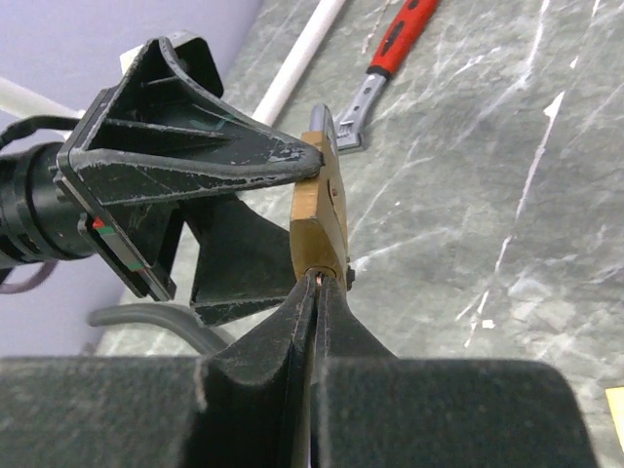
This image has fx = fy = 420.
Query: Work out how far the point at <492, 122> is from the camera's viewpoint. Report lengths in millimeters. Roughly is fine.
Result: About 324 mm
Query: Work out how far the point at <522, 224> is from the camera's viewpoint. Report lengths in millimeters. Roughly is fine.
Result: About 282 mm
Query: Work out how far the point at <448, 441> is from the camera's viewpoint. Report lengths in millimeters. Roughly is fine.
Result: About 29 mm
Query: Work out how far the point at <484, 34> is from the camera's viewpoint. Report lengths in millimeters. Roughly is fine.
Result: About 359 mm
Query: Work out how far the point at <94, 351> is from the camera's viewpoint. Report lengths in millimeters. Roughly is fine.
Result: About 636 mm
